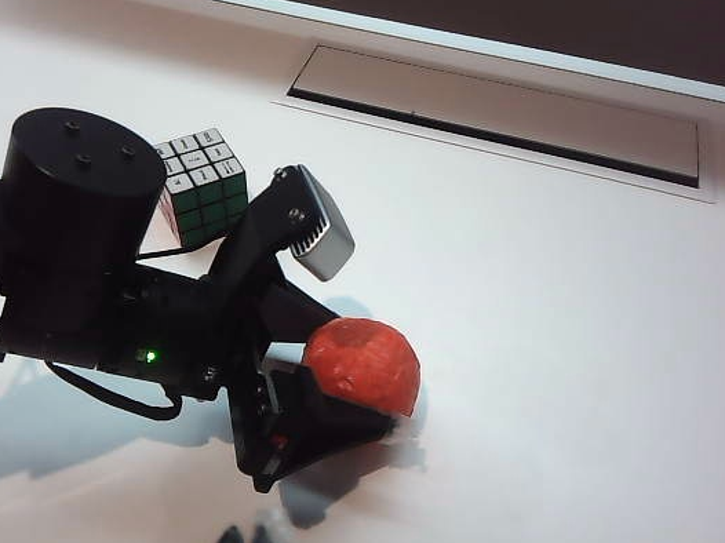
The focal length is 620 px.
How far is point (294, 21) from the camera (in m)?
0.677
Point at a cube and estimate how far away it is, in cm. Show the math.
Position in the image: (204, 199)
Endpoints: (187, 136), (216, 236)
Apparent size = √((216 - 187)² + (236 - 136)²) = 104 px
True size ≈ 7.6 cm
Distance from the camera = focal length · true size / apparent size = 620 · 7.6 / 104 = 45.3 cm
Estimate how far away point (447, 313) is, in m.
0.443
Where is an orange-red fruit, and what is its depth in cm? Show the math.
Position in the image: (363, 361)
Endpoints: (306, 345), (420, 377)
Apparent size = √((420 - 306)² + (377 - 345)²) = 118 px
True size ≈ 6.5 cm
Distance from the camera = focal length · true size / apparent size = 620 · 6.5 / 118 = 34.2 cm
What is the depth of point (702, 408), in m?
0.400
